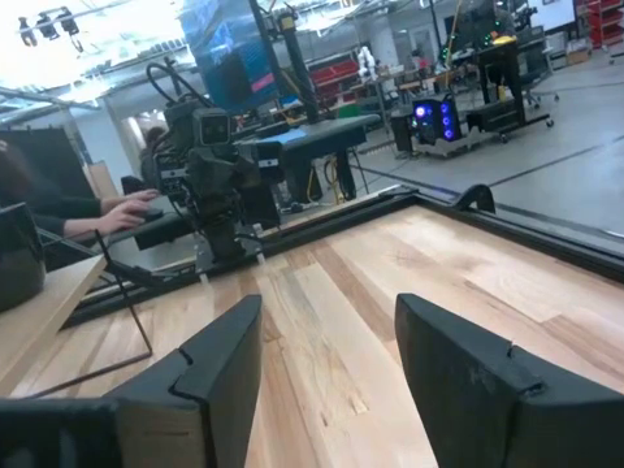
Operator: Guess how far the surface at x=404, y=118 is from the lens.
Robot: 490.8 cm
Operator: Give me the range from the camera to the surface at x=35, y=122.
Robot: 421.9 cm
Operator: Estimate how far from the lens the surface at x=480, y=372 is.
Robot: 6.8 cm
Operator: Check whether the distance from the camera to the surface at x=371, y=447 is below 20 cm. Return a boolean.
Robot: False
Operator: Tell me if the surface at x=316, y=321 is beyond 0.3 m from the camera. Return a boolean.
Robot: True
